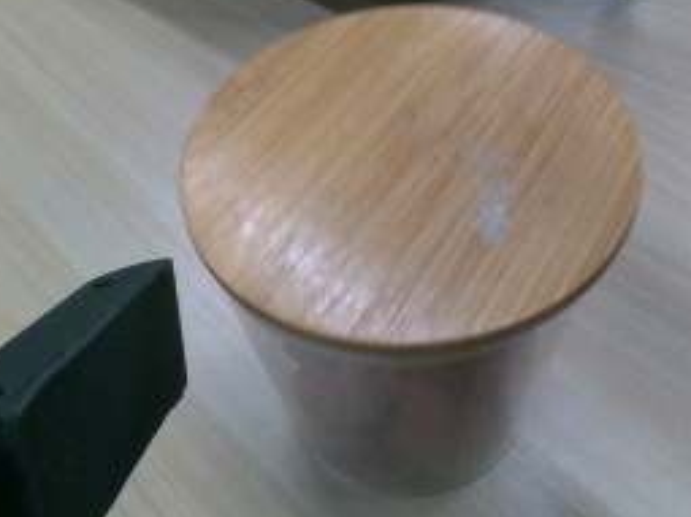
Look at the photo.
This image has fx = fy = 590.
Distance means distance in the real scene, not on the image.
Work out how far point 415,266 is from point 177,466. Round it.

About 3 inches, straight-line.

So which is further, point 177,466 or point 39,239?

Point 39,239, I'd say.

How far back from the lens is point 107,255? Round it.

It's roughly 6 inches from the lens.

